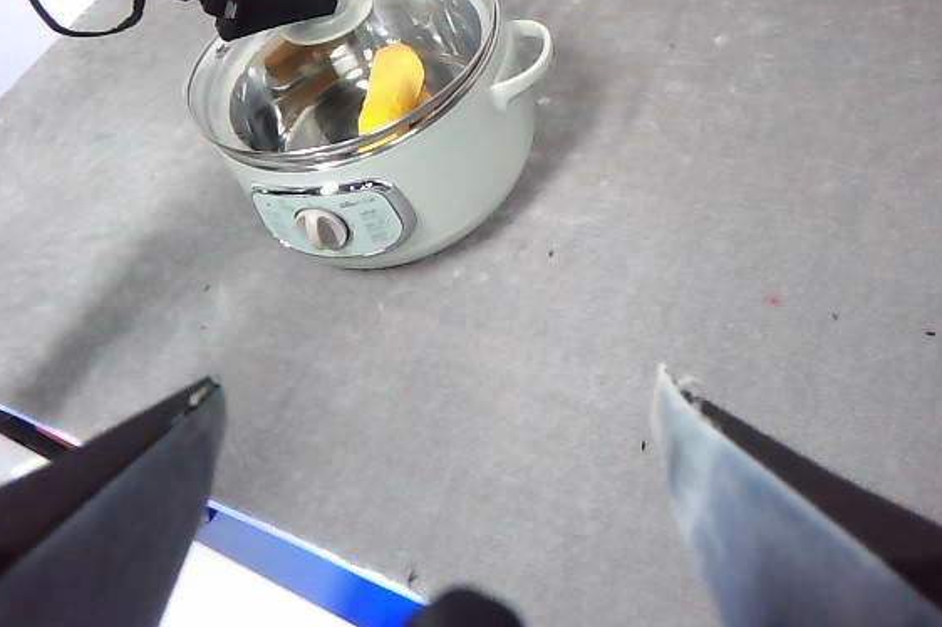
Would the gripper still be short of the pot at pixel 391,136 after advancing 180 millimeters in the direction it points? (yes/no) Yes
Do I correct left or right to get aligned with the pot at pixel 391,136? Left
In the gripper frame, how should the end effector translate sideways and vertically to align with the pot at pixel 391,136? 40 millimeters to the left; 35 millimeters down
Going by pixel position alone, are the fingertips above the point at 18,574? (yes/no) Yes
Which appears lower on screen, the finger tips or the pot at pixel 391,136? The finger tips
